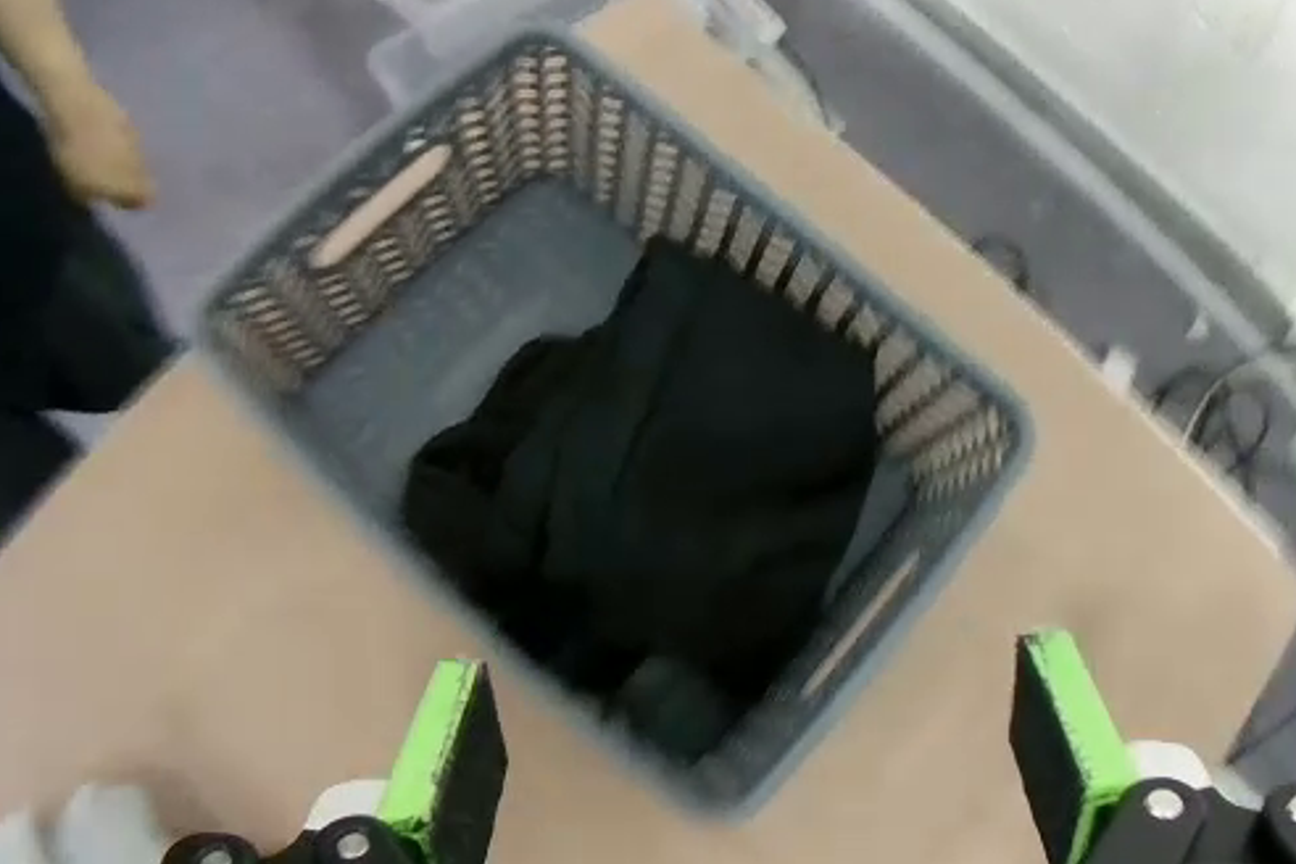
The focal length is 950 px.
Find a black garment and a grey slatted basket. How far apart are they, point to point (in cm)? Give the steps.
Black garment: at (659, 483), depth: about 35.8 cm
Grey slatted basket: at (949, 422), depth: about 44.0 cm
Gap across the image: about 12.9 cm
Depth gap = 44.0 - 35.8 = 8.2 cm
Distance = sqrt(gap across the image^2 + depth gap^2) = sqrt(12.9^2 + 8.2^2) = 15.3 cm
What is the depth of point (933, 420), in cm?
44.8
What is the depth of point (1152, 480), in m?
0.531
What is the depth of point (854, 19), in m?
1.721
